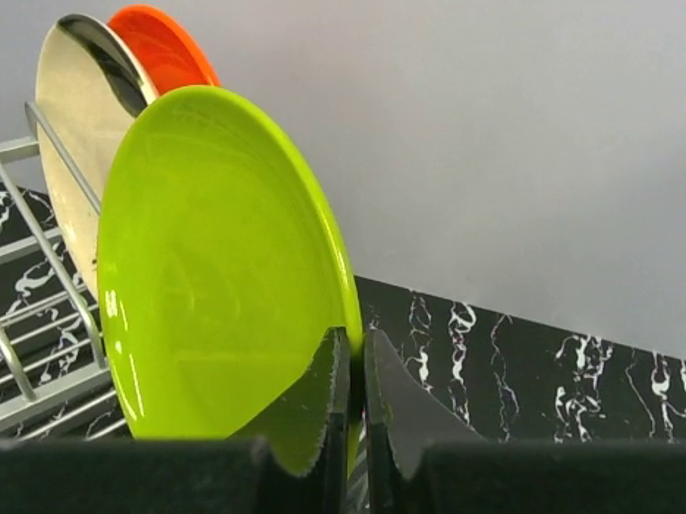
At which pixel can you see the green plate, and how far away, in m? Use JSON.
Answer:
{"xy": [211, 277], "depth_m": 0.209}

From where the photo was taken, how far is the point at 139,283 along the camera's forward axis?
0.755 feet

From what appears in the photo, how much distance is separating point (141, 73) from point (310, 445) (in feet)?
0.626

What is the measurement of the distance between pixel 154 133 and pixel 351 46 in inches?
8.73

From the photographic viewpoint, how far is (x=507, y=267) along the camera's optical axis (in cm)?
53.2

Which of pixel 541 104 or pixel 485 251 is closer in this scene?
pixel 541 104

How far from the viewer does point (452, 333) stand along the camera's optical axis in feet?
1.826

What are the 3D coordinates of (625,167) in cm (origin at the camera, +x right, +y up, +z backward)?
(21.2, 6.7, -42.3)

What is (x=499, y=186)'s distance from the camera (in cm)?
45.8

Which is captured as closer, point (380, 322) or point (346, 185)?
point (346, 185)

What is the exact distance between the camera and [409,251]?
0.535 metres

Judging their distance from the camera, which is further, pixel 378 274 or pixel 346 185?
pixel 378 274

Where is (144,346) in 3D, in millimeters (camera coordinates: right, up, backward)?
(-79, -36, -231)

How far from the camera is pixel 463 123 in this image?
1.370 feet

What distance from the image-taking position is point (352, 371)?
4.76 inches

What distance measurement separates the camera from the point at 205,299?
213mm

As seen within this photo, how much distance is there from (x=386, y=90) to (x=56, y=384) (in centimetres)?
28.1

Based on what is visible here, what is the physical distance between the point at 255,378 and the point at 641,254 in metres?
0.415
